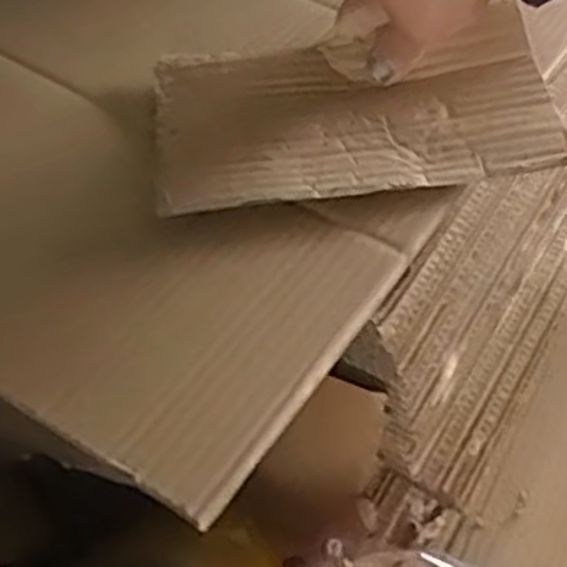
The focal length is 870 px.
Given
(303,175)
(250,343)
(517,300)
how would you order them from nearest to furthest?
(250,343) < (303,175) < (517,300)

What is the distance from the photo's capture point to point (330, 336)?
384mm

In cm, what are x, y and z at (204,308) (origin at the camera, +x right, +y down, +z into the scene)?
(-3.4, 1.0, 40.0)

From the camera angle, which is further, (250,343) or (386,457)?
(386,457)

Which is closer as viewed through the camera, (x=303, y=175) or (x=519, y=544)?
(x=303, y=175)

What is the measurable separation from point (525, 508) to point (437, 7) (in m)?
0.294

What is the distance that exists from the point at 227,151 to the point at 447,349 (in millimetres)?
152

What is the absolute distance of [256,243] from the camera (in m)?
0.419

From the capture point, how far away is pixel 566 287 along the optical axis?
1.705 ft

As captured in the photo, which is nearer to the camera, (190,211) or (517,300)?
(190,211)

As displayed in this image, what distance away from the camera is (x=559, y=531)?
50.8cm

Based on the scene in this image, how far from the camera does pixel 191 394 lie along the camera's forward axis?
374mm

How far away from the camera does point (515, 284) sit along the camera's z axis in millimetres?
482

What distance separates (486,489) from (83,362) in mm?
257

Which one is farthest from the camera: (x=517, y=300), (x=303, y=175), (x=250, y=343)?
(x=517, y=300)

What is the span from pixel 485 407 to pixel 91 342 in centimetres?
21.1

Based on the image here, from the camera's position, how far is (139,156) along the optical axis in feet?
1.619

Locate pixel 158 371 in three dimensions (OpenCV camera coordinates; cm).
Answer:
(-5.1, 3.5, 38.1)

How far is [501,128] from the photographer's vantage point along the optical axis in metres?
0.449

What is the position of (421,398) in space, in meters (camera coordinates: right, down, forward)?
(0.069, 0.056, 0.433)

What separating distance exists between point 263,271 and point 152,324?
5.4 cm

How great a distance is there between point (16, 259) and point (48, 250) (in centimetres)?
1.7

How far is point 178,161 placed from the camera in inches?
17.49
